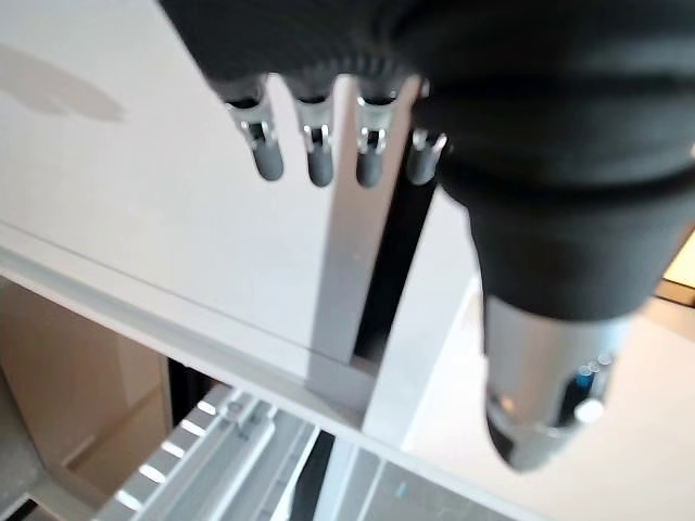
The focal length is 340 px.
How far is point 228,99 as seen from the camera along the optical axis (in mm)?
110

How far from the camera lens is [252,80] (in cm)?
8.7

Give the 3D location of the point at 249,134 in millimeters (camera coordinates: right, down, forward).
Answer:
(-45, -62, 145)

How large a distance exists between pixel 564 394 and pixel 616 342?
0.02 m

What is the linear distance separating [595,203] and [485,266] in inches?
0.92

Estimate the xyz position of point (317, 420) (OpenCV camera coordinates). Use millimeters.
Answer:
(-39, 148, 356)

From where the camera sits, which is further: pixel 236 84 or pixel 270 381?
pixel 270 381

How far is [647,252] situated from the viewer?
54 mm

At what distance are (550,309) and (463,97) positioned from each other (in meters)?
0.04

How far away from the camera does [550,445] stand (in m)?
0.09

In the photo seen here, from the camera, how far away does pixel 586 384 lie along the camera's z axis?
7.4 centimetres

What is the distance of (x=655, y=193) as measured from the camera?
0.05 metres

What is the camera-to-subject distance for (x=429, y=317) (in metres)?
0.27

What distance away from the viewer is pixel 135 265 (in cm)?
40.1

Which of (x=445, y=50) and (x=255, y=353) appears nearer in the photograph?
(x=445, y=50)

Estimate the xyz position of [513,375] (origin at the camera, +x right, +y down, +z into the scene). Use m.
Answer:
(0.037, 0.022, 0.080)

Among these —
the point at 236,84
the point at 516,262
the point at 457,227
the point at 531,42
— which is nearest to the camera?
the point at 531,42

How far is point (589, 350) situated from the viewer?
0.07m

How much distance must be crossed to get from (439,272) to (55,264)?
495 mm

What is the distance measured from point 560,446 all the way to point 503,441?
14 millimetres

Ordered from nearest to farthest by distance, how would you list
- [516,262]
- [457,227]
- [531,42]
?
1. [531,42]
2. [516,262]
3. [457,227]

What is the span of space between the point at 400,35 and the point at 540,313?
0.06 m

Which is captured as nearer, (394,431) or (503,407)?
(503,407)
